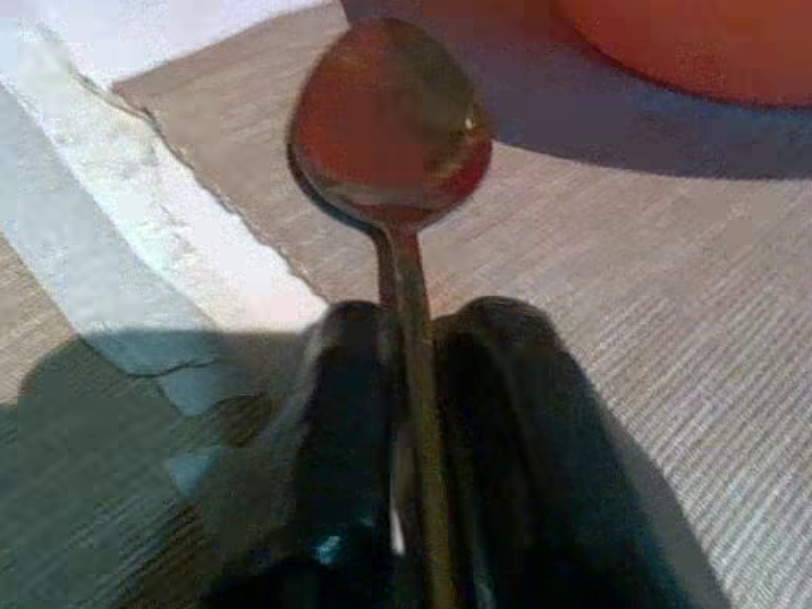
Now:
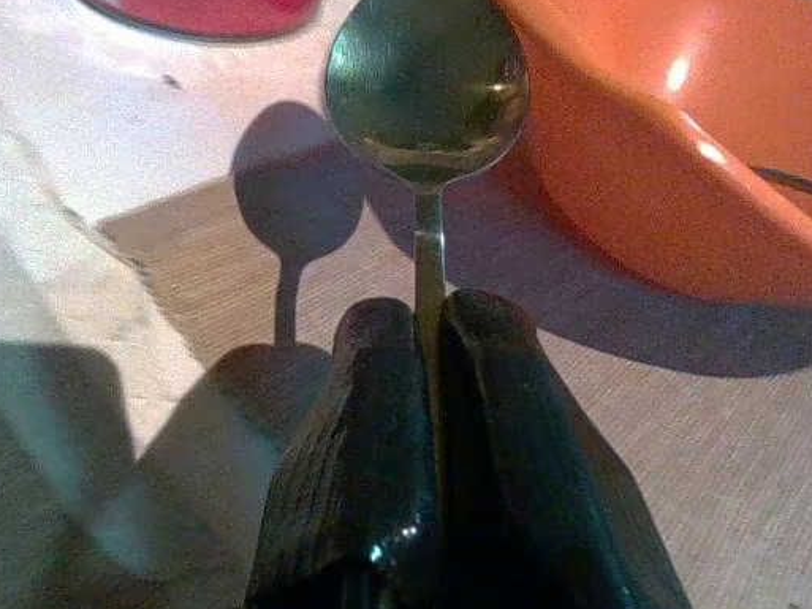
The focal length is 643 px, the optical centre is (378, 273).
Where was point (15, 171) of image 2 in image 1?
[36, 56]
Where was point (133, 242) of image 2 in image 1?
[144, 97]
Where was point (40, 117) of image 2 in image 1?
[62, 11]
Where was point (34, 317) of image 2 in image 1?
[48, 166]
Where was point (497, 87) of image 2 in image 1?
moved
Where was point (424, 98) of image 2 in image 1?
moved
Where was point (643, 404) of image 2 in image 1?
[724, 192]
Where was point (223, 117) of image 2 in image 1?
out of view
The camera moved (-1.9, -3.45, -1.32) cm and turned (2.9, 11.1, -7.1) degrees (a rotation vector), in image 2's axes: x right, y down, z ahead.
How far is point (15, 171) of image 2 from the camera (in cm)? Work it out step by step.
Match in image 1: (36, 56)
Lens distortion: small
Without the rotation = (36, 56) rotated by (-2.9, -11.1, 7.1) degrees = (-103, 13)
Parallax in y = 13 - 171 = -158 px
Pixels from centre = 13 - 273 = -260 px
Depth = (focal length × move down - pixels from centre × move ahead) / parallax = (643 × (-3.45) - (-260) × (-1.32)) / (-158) = (-2218.35 - 343.2) / (-158) = -2561.55 / (-158) = 16.2 cm
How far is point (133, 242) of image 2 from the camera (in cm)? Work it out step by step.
Match in image 1: (144, 97)
Lens distortion: small
Without the rotation = (144, 97) rotated by (-2.9, -11.1, 7.1) degrees = (20, 79)
Parallax in y = 79 - 242 = -163 px
Pixels from centre = 79 - 273 = -194 px
Depth = (focal length × move down - pixels from centre × move ahead) / parallax = (643 × (-3.45) - (-194) × (-1.32)) / (-163) = (-2218.35 - 256.08) / (-163) = -2474.43 / (-163) = 15.2 cm
